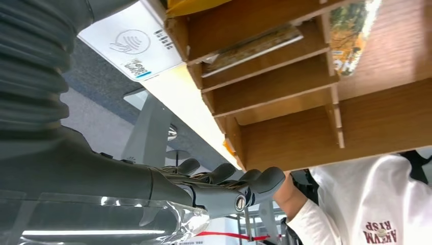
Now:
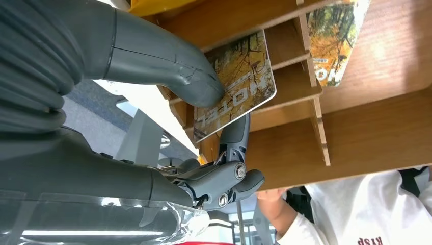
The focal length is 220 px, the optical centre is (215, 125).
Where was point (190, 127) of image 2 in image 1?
[219, 114]
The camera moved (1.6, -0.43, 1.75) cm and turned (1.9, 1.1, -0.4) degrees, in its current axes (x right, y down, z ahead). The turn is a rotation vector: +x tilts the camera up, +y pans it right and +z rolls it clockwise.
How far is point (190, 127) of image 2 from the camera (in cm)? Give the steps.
Same point in image 1: (219, 114)
Lens distortion: small
Without the rotation = (219, 114) rotated by (-1.9, -1.1, 0.4) degrees = (215, 121)
Parallax in x = 215 − 190 = 25 px
Pixels from centre = 215 − 215 = 0 px
Depth = (focal length × move right − pixels from centre × move ahead) ÷ parallax = (220 × 1.6 − 0 × 1.75) ÷ 25 = (352 − 0) ÷ 25 = 352 ÷ 25 = 14.1 cm
